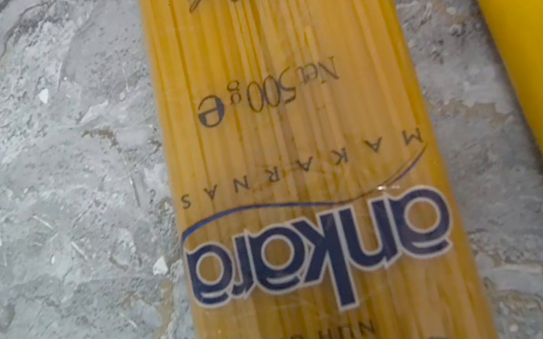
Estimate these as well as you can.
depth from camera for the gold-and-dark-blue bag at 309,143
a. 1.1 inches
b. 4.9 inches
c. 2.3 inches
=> b
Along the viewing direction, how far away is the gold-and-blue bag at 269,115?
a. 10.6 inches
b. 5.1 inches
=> b
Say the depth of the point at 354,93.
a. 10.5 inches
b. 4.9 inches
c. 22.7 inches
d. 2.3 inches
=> b
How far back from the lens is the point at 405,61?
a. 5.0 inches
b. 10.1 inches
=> a
